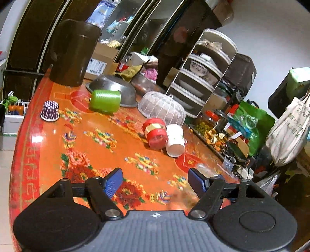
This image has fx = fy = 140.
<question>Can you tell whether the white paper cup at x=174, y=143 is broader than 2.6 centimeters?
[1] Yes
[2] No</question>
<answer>1</answer>
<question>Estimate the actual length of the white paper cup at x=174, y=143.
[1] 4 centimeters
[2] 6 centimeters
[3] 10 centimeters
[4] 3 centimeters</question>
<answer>3</answer>
